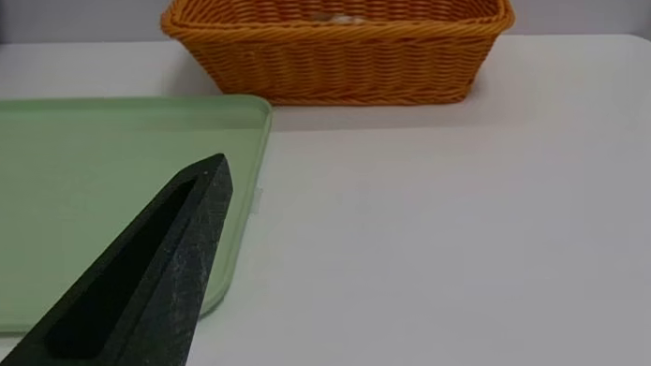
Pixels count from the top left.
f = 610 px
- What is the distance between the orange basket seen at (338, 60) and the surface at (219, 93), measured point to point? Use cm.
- 13.6 cm.
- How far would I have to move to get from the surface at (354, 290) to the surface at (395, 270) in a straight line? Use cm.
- 3.0 cm.
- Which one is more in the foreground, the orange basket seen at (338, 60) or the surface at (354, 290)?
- The surface at (354, 290).
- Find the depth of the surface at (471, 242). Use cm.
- 38.8 cm.
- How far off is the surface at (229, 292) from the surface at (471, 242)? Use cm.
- 15.5 cm.
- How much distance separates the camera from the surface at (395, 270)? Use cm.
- 37.5 cm.
